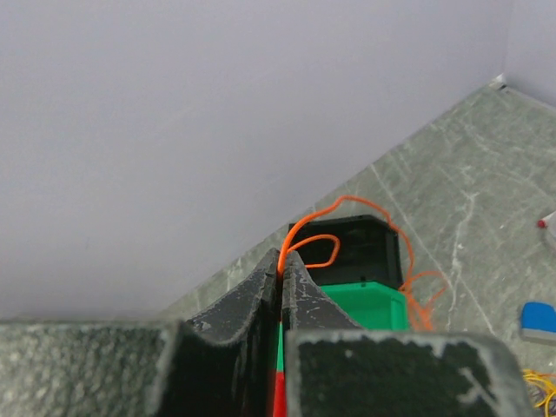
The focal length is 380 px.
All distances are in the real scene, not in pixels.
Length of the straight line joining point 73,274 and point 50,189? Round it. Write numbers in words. Sixteen centimetres
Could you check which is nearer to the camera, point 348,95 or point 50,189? Point 50,189
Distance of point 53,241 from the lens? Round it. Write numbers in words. Fifty-five centimetres
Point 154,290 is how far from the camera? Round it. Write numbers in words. Seventy centimetres
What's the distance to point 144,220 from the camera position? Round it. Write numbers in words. Sixty centimetres
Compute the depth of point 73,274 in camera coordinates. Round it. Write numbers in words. Sixty centimetres
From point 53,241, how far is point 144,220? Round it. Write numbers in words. Thirteen centimetres
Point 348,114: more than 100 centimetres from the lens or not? Nope
